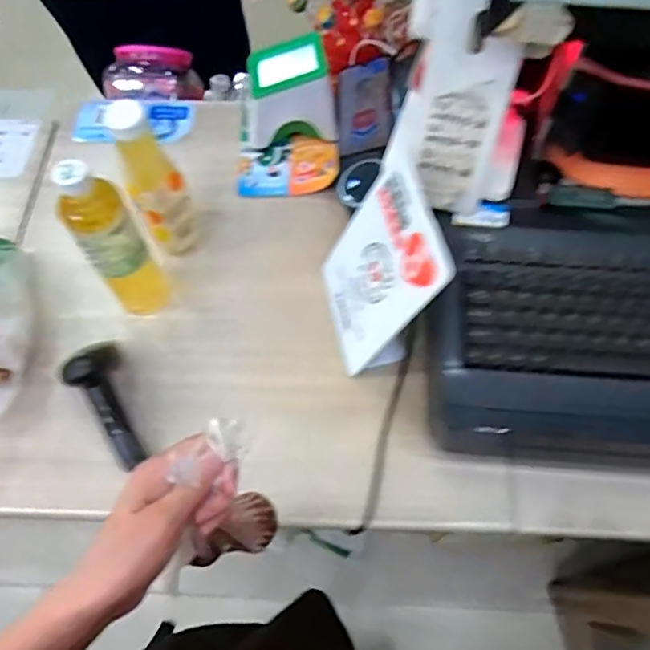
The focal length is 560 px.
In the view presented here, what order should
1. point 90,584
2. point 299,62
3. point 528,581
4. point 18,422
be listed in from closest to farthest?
point 90,584 < point 18,422 < point 299,62 < point 528,581

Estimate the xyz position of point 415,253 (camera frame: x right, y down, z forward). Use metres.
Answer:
(0.083, -0.065, 0.516)

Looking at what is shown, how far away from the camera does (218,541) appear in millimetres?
441

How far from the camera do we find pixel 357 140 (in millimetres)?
723

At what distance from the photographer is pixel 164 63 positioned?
2.962ft

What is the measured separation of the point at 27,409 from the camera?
0.618m

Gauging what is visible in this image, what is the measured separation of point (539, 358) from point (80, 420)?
0.481 metres

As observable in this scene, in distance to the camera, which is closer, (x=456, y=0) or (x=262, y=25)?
(x=456, y=0)

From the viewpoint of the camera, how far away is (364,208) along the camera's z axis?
1.955 ft

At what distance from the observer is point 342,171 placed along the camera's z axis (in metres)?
0.711

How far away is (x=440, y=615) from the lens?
1245 millimetres

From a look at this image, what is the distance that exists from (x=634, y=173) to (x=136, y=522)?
0.570 metres

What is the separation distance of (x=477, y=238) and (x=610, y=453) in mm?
239

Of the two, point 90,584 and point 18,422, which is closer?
point 90,584

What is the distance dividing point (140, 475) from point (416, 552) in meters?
1.006

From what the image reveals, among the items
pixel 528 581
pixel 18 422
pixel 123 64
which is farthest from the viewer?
pixel 528 581

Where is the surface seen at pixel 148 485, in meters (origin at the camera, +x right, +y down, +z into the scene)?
(-0.111, 0.101, 0.353)

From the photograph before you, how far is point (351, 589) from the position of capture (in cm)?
119.8

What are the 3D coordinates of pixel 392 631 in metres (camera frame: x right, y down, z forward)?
(0.148, 0.668, 1.228)

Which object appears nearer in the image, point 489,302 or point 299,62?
point 489,302

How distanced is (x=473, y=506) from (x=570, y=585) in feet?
2.956

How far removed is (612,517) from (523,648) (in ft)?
2.836

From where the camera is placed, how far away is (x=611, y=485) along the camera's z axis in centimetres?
54.6
